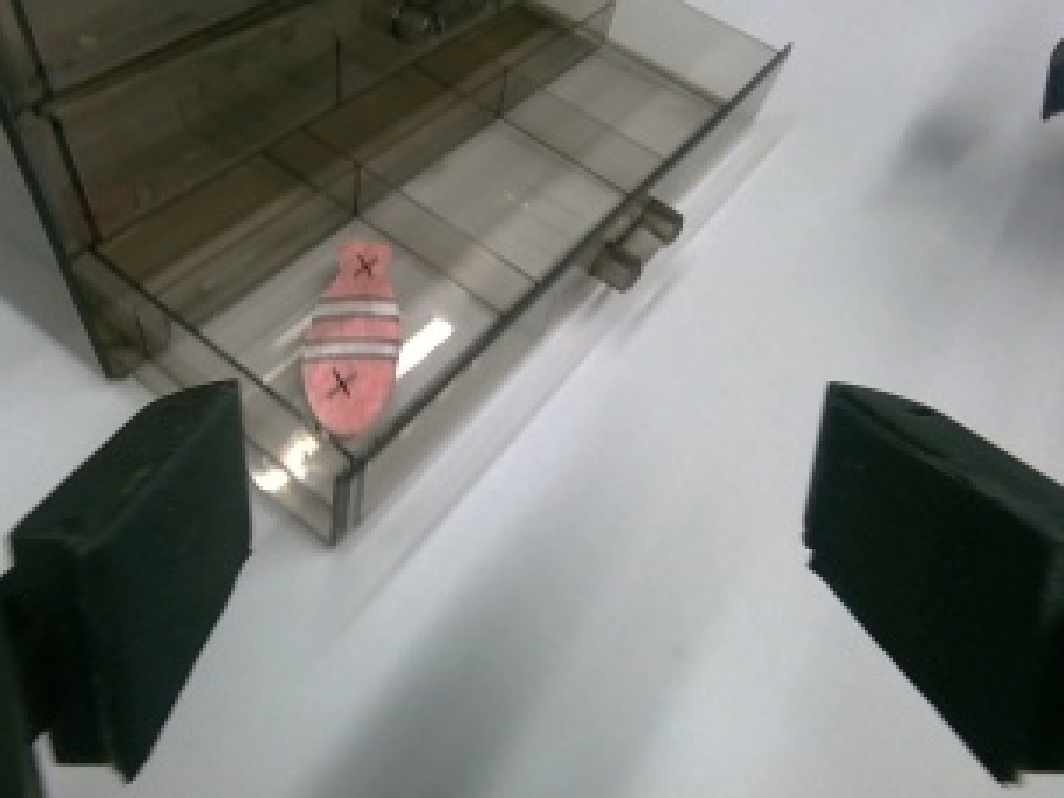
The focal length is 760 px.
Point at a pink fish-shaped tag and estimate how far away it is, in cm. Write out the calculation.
Pixel: (351, 341)
Endpoints: (306, 339), (400, 339)
Apparent span = 400 - 306 = 94 px
Actual span ≈ 2.3 cm
Depth = focal length · actual span / apparent span = 760 · 2.3 / 94 = 18.6 cm
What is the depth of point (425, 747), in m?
0.142
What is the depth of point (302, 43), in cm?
16.9
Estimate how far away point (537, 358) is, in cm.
20.1
